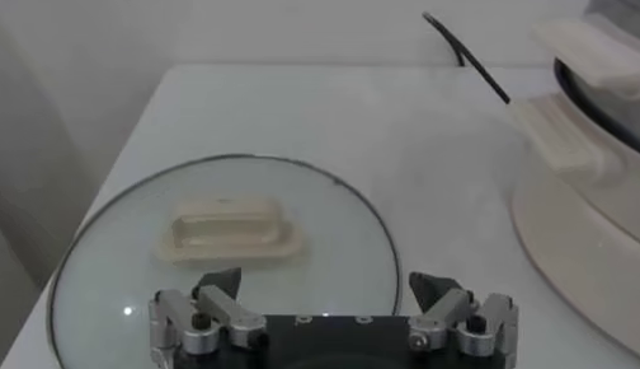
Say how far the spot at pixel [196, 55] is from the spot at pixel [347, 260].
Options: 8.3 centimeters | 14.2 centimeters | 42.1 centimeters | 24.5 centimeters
42.1 centimeters
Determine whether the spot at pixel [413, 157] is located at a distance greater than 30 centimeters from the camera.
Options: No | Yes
Yes
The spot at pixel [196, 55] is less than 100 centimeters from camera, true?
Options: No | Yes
Yes
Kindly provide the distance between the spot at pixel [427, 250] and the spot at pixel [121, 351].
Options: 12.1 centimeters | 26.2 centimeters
26.2 centimeters
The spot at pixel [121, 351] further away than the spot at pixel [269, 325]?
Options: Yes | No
Yes
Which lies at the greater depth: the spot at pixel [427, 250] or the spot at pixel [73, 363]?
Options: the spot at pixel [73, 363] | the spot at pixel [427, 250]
the spot at pixel [427, 250]
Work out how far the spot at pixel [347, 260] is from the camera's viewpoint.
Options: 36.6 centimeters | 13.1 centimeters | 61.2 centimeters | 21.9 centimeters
36.6 centimeters
